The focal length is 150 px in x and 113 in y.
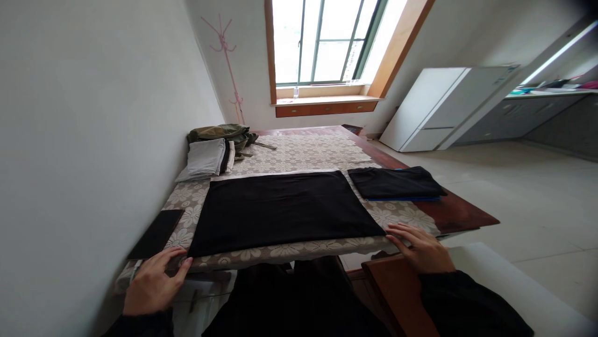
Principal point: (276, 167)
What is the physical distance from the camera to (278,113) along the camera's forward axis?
201.6 cm

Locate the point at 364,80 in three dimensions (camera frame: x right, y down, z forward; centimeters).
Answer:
(138.0, -180.8, 227.7)

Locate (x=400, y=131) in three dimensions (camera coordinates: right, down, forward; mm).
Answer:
(1795, -689, 2105)

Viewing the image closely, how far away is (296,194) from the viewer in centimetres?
51.4

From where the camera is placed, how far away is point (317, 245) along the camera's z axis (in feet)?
1.26

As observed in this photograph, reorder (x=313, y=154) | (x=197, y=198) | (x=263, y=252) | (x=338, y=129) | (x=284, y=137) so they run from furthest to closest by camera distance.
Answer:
(x=338, y=129) > (x=284, y=137) > (x=313, y=154) > (x=197, y=198) > (x=263, y=252)

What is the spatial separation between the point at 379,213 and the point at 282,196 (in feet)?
1.03

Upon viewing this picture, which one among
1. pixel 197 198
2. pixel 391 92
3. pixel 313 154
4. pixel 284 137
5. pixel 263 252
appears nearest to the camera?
pixel 263 252

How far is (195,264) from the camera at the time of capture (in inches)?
14.18

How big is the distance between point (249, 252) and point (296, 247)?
0.397ft

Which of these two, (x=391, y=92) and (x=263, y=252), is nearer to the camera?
(x=263, y=252)

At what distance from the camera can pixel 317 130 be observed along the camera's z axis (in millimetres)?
1086

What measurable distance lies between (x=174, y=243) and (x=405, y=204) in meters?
0.73

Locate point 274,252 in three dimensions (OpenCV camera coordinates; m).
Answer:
(-0.005, 0.285, 0.370)

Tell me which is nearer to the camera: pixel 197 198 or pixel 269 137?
pixel 197 198

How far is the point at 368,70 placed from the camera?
2.29 m

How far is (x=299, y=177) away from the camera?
58.2cm

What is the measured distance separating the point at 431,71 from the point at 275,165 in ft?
7.13

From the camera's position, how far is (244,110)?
5.835ft

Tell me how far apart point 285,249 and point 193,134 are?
0.83m

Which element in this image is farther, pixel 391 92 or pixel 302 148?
pixel 391 92

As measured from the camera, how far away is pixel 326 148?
82.7cm

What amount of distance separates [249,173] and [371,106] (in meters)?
2.56
